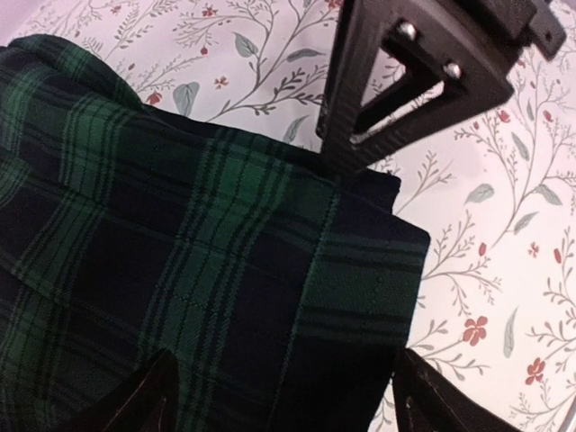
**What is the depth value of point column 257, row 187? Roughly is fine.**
About 13 centimeters

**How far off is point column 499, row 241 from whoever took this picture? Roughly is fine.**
About 16 centimeters

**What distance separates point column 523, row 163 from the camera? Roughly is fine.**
About 17 centimeters

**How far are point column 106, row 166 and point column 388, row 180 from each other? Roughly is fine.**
About 14 centimeters

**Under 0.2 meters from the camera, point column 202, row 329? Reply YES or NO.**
YES

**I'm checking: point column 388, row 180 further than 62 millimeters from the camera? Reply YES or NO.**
YES

